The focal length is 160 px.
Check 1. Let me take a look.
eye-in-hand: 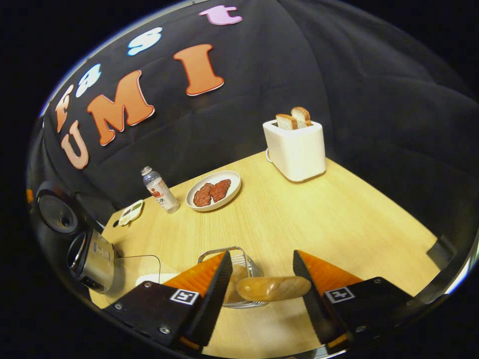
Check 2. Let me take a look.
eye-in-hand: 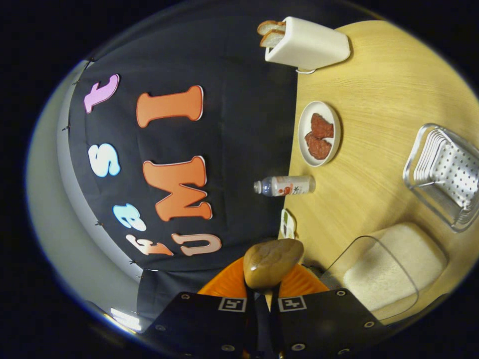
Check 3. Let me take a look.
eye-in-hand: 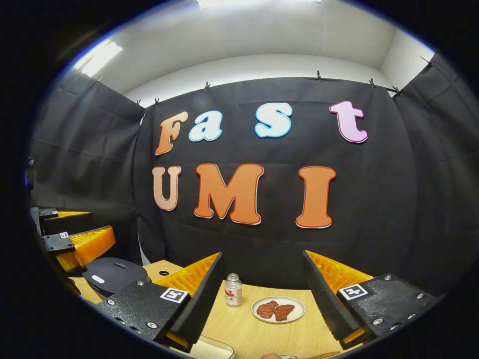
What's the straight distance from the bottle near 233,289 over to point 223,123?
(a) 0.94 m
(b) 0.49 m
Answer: a
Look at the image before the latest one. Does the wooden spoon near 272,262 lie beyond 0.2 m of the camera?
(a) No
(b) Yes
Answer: a
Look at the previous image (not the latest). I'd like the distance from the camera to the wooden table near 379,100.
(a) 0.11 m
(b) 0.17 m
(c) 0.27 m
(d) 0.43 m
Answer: b
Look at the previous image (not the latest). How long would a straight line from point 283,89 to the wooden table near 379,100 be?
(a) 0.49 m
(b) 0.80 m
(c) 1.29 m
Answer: a
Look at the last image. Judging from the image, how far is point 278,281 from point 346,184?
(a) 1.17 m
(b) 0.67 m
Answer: b
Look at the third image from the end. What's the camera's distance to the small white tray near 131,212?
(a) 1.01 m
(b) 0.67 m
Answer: b
